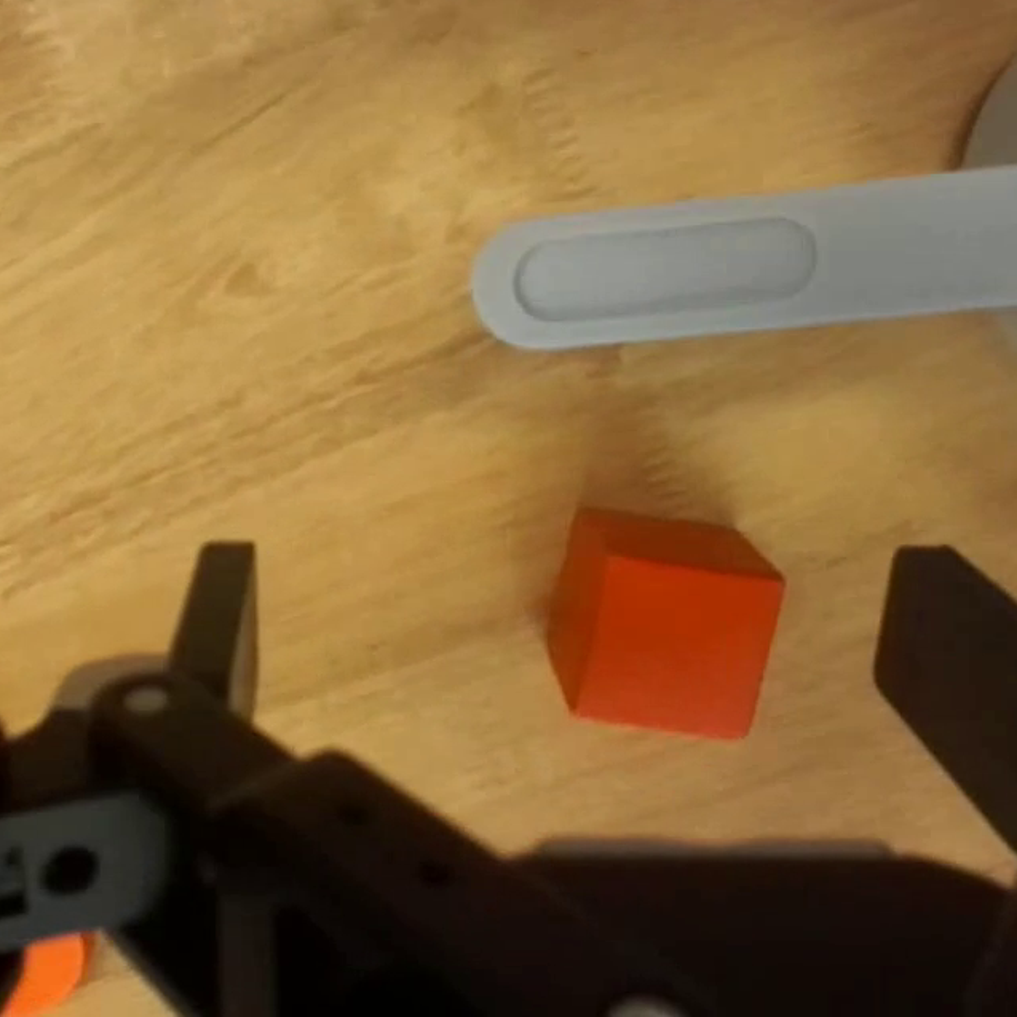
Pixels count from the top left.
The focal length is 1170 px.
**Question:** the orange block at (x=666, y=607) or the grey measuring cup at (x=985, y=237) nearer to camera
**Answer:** the grey measuring cup

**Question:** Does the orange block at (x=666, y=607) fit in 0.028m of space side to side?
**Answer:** no

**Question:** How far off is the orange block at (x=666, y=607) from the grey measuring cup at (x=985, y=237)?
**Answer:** about 79mm

